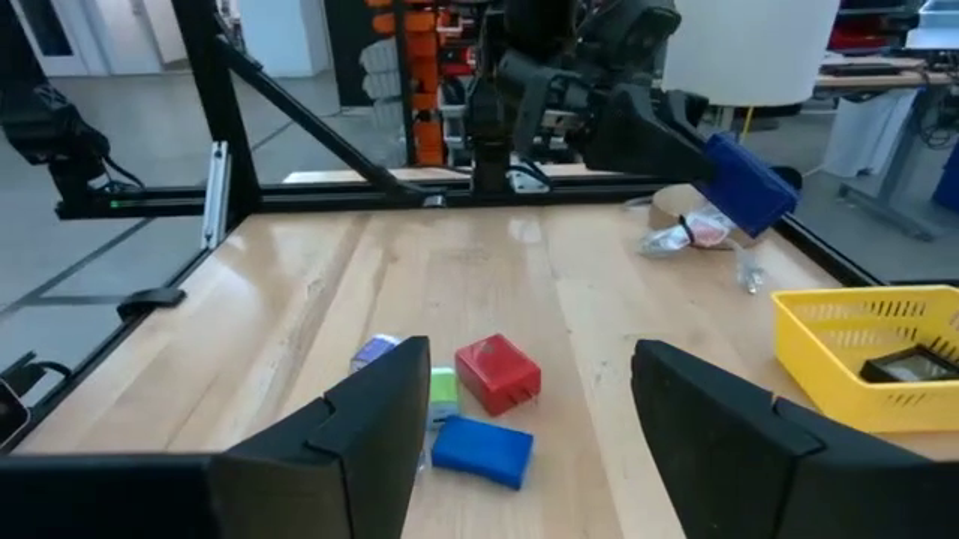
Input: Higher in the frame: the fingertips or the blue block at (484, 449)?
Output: The fingertips.
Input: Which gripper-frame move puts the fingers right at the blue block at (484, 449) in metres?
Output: 0.009 meters left, 0.167 meters down, 0.162 meters forward.
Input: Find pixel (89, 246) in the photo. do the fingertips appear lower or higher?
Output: Lower.
